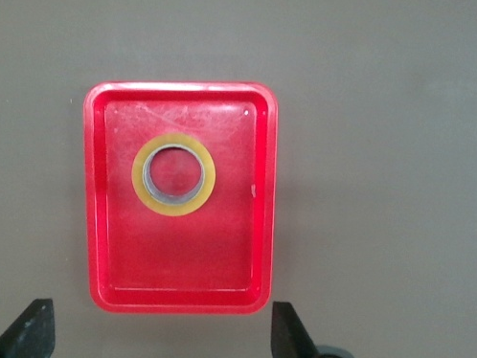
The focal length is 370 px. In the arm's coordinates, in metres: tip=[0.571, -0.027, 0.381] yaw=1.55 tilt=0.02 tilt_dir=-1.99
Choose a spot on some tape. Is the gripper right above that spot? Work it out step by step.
Tape: pixel (168, 205)
Going straight down, the gripper lands at: (186, 187)
Offset right in the image ≈ -0.024 m
Offset up in the image ≈ -0.017 m
Image right, in the arm's axes = (cos(yaw), sin(yaw)) = (cos(1.55), sin(1.55)) = (0.021, 1.000)
Image up, in the arm's axes = (-sin(yaw), cos(yaw)) = (-1.000, 0.021)
Move = offset right * image right + offset up * image up = -0.024 * (0.021, 1.000) + (-0.017) * (-1.000, 0.021) = (0.016, -0.024) m
Goal = tip + move = (0.571, -0.027) + (0.016, -0.024) = (0.587, -0.051) m
Distance to move = sqrt(0.016^2 + (-0.024)^2) = 0.029 m
Lined up (within 0.02 m)? 0.029 >= 0.02, so no
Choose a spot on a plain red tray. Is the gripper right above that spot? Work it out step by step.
Plain red tray: pixel (202, 260)
Going straight down, the gripper lands at: (186, 187)
Offset right in the image ≈ 0.023 m
Offset up in the image ≈ -0.114 m
Image right, in the arm's axes = (cos(yaw), sin(yaw)) = (cos(1.55), sin(1.55)) = (0.021, 1.000)
Image up, in the arm's axes = (-sin(yaw), cos(yaw)) = (-1.000, 0.021)
Move = offset right * image right + offset up * image up = 0.023 * (0.021, 1.000) + (-0.114) * (-1.000, 0.021) = (0.114, 0.021) m
Goal = tip + move = (0.571, -0.027) + (0.114, 0.021) = (0.685, -0.006) m
Distance to move = sqrt(0.114^2 + 0.021^2) = 0.116 m
Lined up (within 0.02 m)? 0.116 >= 0.02, so no
